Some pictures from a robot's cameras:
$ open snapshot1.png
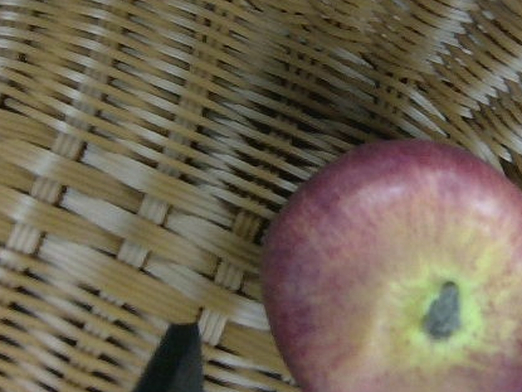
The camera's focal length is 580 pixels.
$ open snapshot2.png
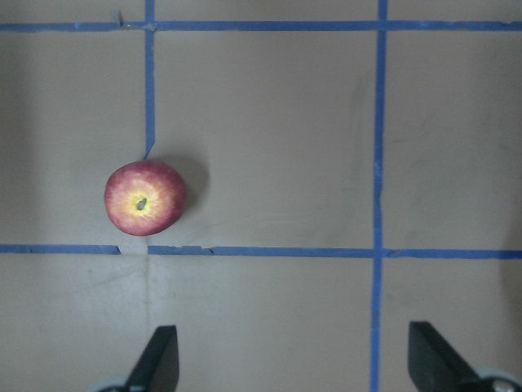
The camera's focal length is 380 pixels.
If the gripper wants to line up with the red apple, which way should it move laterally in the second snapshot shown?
left
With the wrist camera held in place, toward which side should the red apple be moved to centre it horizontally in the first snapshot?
left
